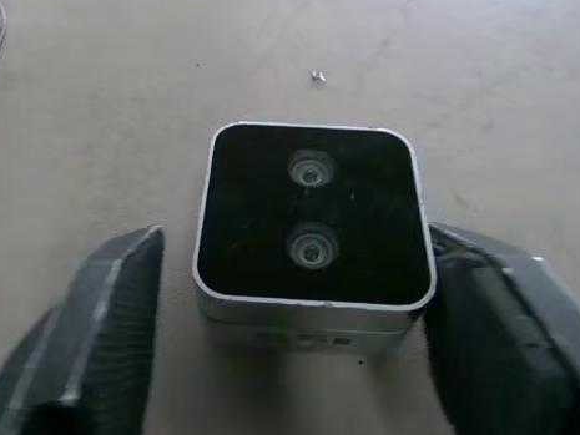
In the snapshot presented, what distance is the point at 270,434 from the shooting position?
90mm

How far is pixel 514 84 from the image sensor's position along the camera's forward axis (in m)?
0.15

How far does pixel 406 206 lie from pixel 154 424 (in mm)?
62

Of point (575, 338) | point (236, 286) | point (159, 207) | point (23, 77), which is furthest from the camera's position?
point (23, 77)

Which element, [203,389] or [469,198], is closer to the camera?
[203,389]

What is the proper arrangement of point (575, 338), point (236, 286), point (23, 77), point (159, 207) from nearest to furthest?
point (575, 338) → point (236, 286) → point (159, 207) → point (23, 77)

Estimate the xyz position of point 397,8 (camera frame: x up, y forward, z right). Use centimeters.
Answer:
(7.2, 17.1, 3.6)

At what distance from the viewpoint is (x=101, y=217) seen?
0.376 feet

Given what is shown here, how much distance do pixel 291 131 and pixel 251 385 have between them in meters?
0.05

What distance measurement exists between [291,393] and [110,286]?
0.131ft

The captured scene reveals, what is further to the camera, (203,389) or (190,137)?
(190,137)

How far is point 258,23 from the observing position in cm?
16.3

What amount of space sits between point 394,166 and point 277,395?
0.05m

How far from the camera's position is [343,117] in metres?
0.14

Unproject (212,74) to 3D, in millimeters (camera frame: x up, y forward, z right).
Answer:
(44, 147, -24)

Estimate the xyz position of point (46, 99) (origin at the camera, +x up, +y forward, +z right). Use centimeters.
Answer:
(3.5, 13.8, -7.1)

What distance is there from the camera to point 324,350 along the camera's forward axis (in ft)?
0.33

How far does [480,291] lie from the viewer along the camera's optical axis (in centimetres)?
7.7

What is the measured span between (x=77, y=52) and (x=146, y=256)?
0.287ft

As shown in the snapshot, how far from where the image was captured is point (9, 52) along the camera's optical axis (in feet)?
0.49

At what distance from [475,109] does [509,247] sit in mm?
66

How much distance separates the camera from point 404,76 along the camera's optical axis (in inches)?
5.91

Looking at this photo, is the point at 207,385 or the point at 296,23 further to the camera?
the point at 296,23
